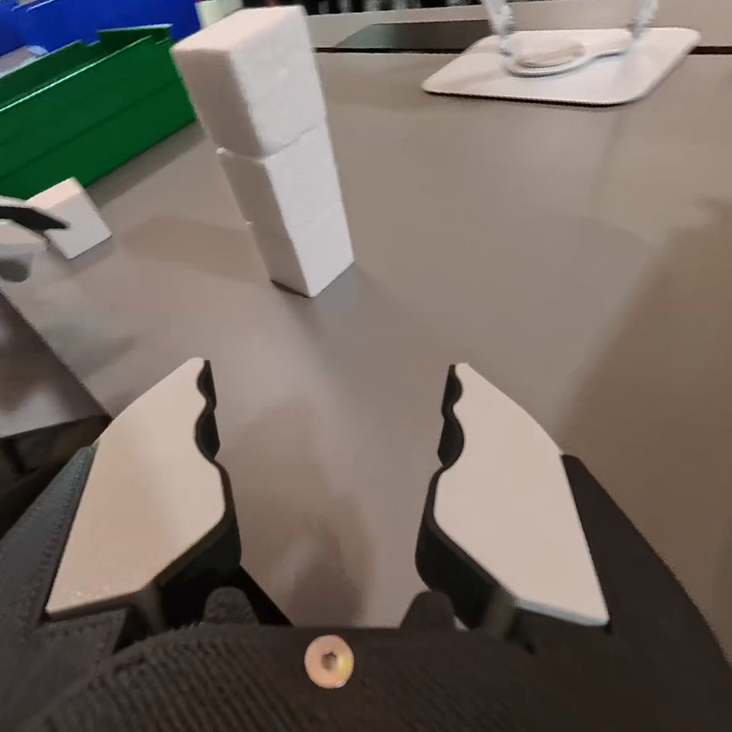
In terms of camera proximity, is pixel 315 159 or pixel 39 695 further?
pixel 315 159

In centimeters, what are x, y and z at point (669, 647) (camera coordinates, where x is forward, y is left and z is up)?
(5.9, -4.2, -4.0)

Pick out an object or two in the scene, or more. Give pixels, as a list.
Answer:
- loose foam block [72, 217]

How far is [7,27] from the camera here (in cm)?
115.1

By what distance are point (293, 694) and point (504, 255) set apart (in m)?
0.285

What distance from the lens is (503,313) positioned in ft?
0.831

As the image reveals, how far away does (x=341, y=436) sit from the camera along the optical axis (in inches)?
8.52

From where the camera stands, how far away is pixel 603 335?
0.762 feet

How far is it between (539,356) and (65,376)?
102.3 centimetres

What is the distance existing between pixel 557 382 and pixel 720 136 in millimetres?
265

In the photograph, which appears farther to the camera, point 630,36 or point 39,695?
point 630,36

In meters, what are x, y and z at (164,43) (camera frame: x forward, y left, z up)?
(0.503, 0.255, 0.404)

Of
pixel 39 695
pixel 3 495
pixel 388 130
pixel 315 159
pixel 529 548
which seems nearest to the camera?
pixel 39 695

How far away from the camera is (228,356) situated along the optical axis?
268mm

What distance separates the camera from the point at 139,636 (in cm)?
5.6

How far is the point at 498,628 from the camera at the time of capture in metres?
0.065

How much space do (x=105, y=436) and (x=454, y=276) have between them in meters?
0.241

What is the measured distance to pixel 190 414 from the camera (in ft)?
0.312
